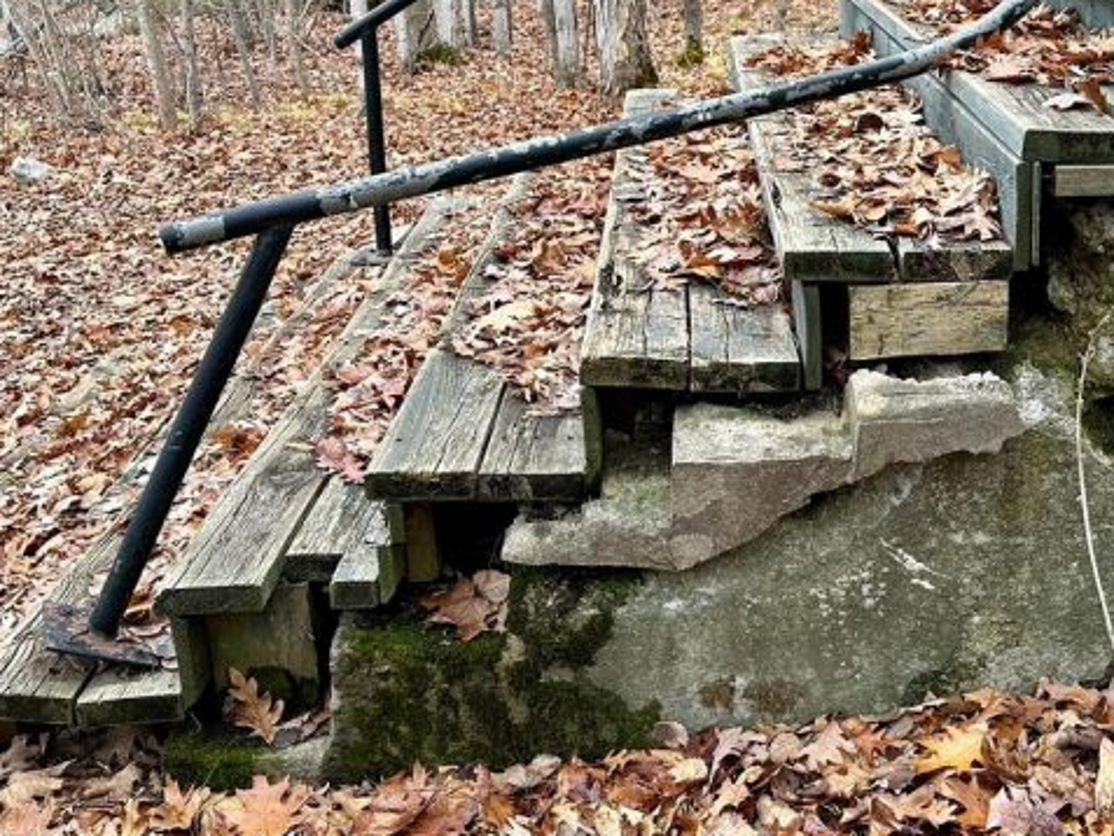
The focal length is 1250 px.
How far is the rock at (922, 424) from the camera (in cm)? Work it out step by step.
Opposite edges: (846, 428), (1014, 393)
True size ≈ 36.1 cm
Apparent size = √((1014 - 846)² + (428 - 393)²) = 172 px
Depth = focal length × true size / apparent size = 1250 × 36.1 / 172 = 262.4 cm
